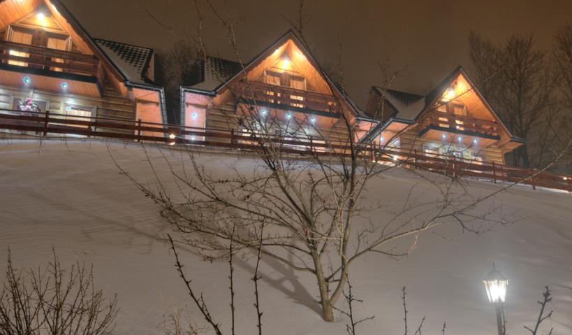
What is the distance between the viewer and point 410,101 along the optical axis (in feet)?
86.5

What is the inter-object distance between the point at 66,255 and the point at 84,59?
13445mm

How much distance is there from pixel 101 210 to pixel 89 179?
2114mm

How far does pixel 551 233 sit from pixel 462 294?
18.0 feet

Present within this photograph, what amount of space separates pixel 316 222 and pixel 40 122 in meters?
13.4

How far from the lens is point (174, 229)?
9.04 meters

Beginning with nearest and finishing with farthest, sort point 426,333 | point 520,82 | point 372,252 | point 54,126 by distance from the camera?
1. point 426,333
2. point 372,252
3. point 54,126
4. point 520,82

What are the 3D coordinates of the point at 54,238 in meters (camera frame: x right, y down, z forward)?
(-4.22, 1.34, 8.33)

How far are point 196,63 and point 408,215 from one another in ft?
71.0

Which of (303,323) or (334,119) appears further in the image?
(334,119)

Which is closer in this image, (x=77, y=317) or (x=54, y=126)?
(x=77, y=317)

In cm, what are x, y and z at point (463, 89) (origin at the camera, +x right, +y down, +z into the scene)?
(1043, -458, 2401)

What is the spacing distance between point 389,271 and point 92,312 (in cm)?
523

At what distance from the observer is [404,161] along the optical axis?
22.5 feet

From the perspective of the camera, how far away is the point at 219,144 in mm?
14666

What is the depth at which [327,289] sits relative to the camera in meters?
6.48

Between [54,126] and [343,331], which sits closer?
[343,331]

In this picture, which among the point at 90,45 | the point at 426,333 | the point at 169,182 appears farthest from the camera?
the point at 90,45

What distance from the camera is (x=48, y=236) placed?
8405 millimetres

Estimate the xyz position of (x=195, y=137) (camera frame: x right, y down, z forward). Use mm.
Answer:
(-3802, -1235, 19055)

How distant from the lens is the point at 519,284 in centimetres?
763

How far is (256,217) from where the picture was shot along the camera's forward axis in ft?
31.5

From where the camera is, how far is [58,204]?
990 cm
